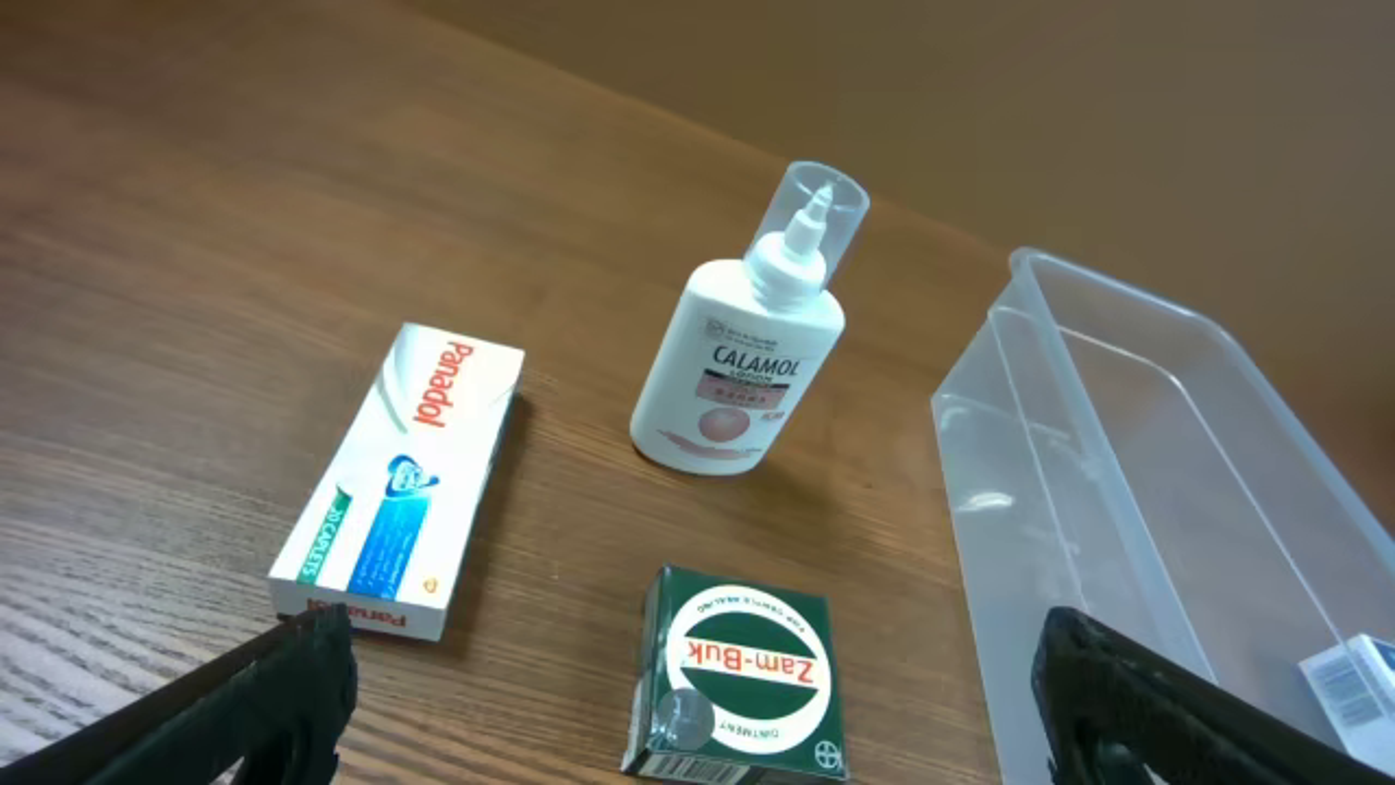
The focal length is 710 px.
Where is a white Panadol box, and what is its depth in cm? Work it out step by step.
Pixel: (371, 557)
Endpoints: (333, 462), (477, 505)
Span in the image = √((477 - 333)² + (505 - 462)²) = 150 px
True span ≈ 4.9 cm
Depth = focal length · true span / span in the image = 710 · 4.9 / 150 = 23.2 cm
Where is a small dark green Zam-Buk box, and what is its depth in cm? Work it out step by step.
Pixel: (737, 701)
Endpoints: (642, 669), (840, 698)
Span in the image = √((840 - 642)² + (698 - 669)²) = 200 px
True span ≈ 6.5 cm
Depth = focal length · true span / span in the image = 710 · 6.5 / 200 = 23.1 cm
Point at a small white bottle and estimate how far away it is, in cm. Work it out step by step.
Pixel: (753, 334)
Endpoints: (690, 281), (820, 362)
Span in the image = √((820 - 690)² + (362 - 281)²) = 153 px
True span ≈ 5.9 cm
Depth = focal length · true span / span in the image = 710 · 5.9 / 153 = 27.4 cm
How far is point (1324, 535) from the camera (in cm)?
29.8
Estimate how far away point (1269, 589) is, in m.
0.31
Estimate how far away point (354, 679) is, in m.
0.10
